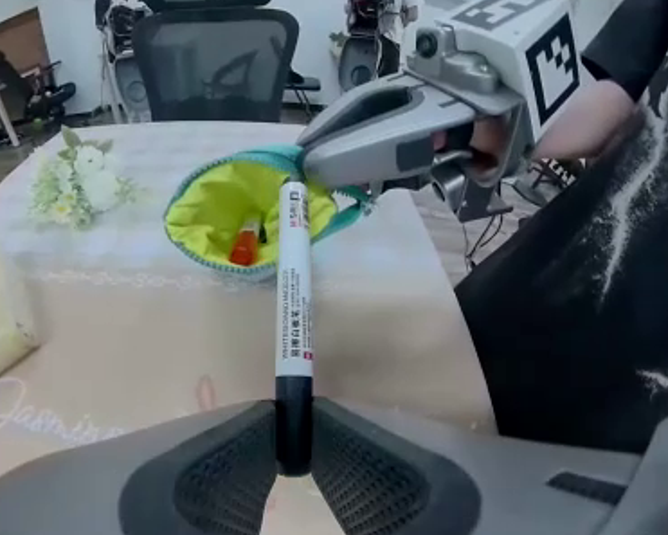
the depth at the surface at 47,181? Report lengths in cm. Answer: 21.6
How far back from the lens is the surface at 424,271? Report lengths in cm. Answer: 34.6
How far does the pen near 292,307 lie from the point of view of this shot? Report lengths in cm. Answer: 12.7
